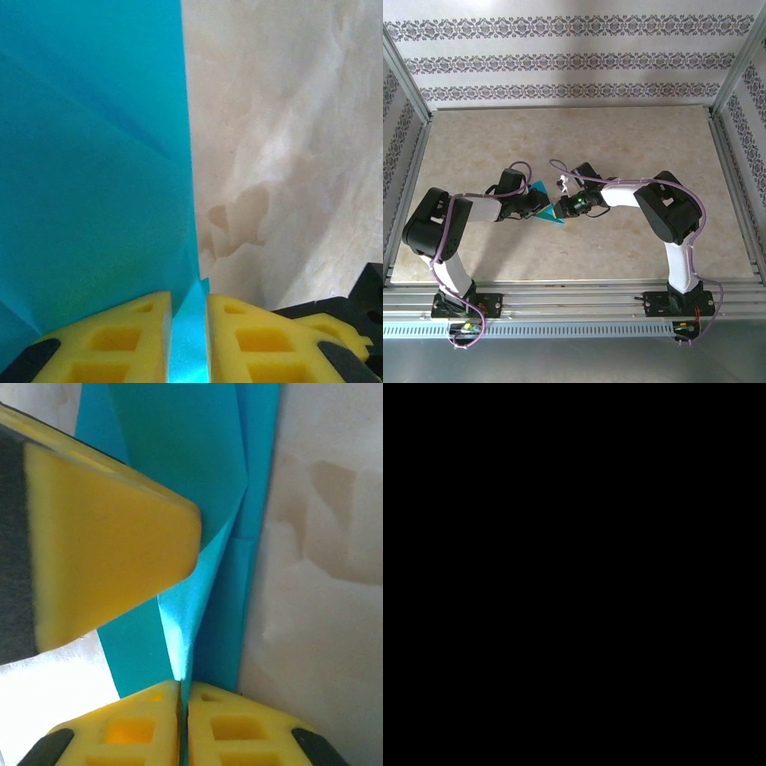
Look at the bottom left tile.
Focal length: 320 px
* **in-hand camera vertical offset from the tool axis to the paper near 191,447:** up by 67mm
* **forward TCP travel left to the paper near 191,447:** 22mm
